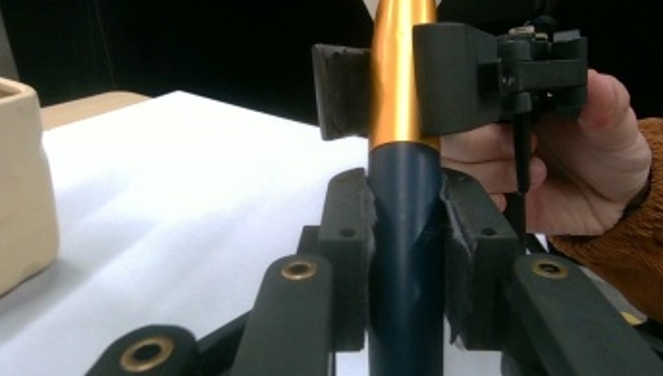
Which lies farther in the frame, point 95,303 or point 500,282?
point 95,303

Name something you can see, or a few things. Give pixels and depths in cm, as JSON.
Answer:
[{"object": "gold ferrule", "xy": [399, 62], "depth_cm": 8.8}, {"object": "dark blue handle", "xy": [405, 265], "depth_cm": 7.7}]

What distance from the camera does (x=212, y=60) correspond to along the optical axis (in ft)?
3.772

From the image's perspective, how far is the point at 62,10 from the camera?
3.936ft

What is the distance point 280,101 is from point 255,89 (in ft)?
0.265

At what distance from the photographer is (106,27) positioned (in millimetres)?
1302

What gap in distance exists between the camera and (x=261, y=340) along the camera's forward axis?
0.165 ft

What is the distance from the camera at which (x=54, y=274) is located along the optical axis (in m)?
0.263

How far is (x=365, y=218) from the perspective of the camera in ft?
0.247

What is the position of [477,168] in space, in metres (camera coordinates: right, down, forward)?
(0.065, -0.009, 0.182)

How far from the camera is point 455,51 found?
0.101 m

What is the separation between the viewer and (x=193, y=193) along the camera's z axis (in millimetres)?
368

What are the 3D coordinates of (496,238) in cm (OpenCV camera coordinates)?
(2.6, 0.8, 6.3)

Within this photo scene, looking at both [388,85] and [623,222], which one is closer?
[388,85]

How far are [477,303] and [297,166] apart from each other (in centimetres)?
38.5

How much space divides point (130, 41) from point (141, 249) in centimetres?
121.2

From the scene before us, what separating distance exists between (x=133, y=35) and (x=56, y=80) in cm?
26.4
